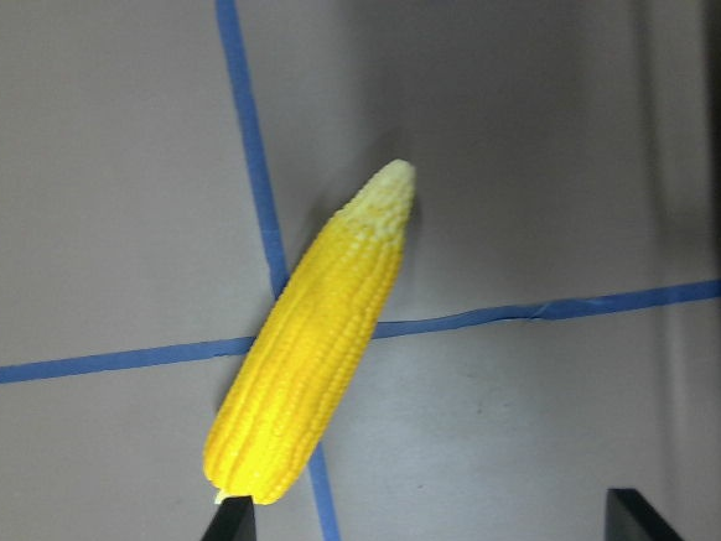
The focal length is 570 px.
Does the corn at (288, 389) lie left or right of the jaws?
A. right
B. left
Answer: B
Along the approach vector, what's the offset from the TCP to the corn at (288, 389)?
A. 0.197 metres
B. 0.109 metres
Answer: B
